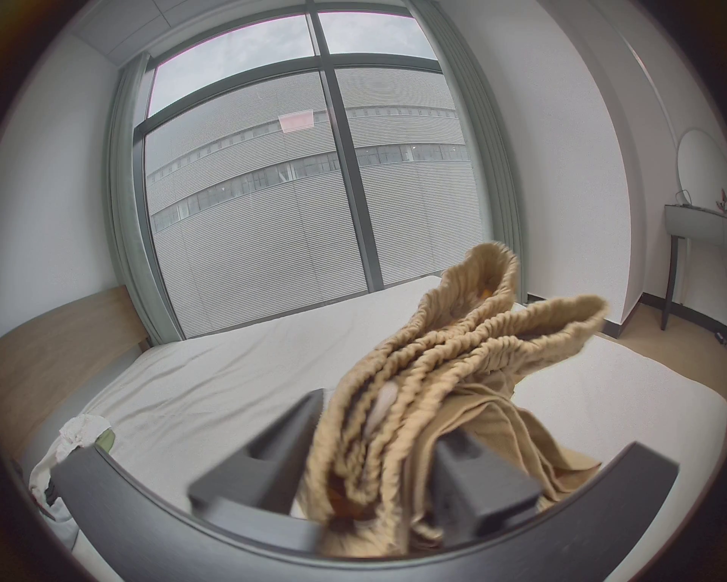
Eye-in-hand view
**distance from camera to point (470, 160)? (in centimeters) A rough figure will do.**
98 centimeters.

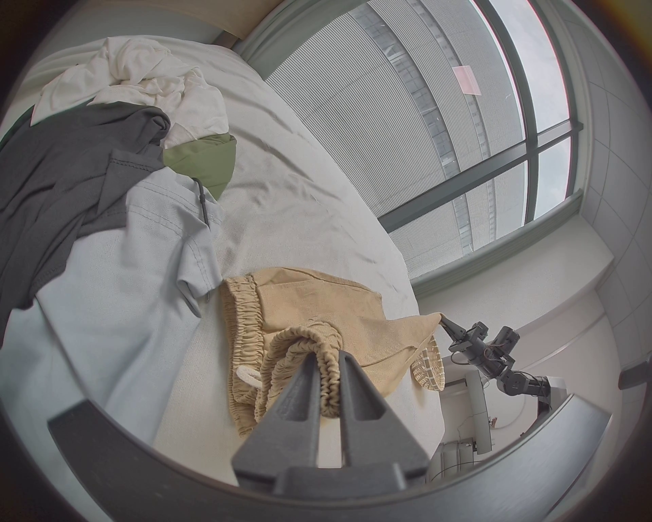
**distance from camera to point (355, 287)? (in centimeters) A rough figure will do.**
40 centimeters.

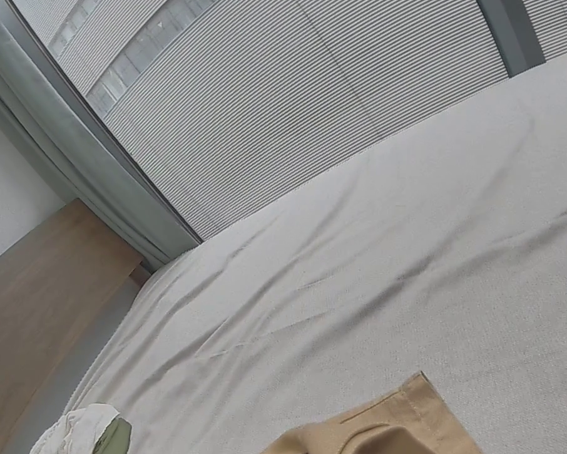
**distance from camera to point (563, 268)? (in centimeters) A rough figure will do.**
23 centimeters.

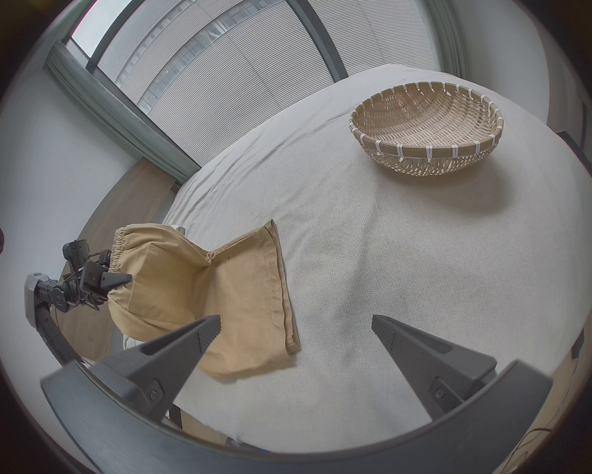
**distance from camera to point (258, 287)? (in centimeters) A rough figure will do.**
26 centimeters.

